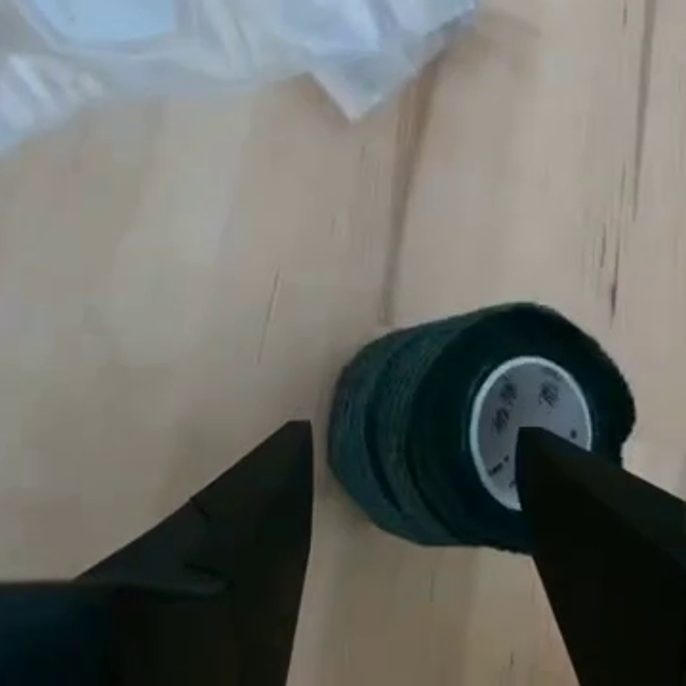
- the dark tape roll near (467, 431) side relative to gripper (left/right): right
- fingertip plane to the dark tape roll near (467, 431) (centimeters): 1
